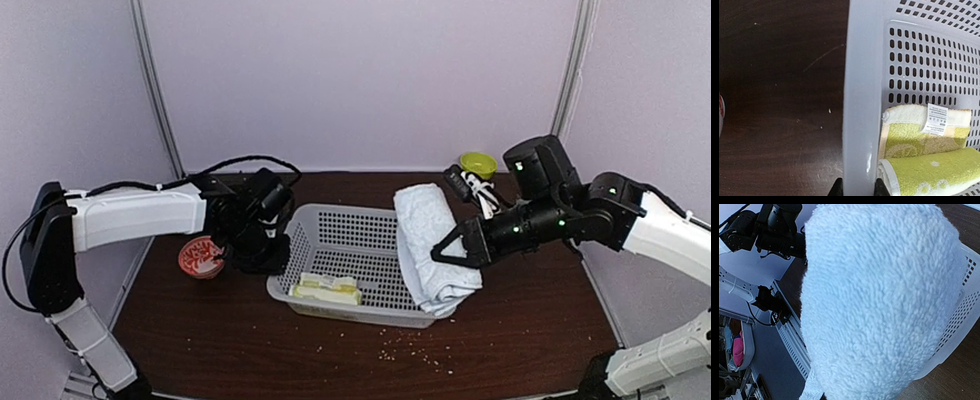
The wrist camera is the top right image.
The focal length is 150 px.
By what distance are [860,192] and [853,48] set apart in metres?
0.07

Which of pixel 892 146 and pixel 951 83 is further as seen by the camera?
pixel 951 83

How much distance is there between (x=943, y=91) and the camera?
6.85 inches

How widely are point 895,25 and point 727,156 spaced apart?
292mm

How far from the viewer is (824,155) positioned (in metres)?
0.18

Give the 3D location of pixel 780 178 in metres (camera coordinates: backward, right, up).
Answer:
(-0.174, -0.094, -0.106)

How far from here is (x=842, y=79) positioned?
0.17 m

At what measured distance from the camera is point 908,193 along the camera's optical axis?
0.343ft

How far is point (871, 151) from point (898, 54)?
0.14 meters

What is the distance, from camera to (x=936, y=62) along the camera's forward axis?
175mm

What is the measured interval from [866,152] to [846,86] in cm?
3.3

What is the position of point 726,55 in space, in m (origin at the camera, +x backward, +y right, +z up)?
(-0.163, -0.170, 0.060)

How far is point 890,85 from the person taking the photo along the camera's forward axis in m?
0.17

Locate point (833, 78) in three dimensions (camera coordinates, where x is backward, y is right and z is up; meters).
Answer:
(-0.173, -0.018, 0.021)

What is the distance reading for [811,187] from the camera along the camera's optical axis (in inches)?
6.95

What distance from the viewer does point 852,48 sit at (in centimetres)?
7.3

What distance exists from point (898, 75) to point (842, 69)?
63mm

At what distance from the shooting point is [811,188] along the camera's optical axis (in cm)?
17.6

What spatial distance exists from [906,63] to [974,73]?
0.395 ft
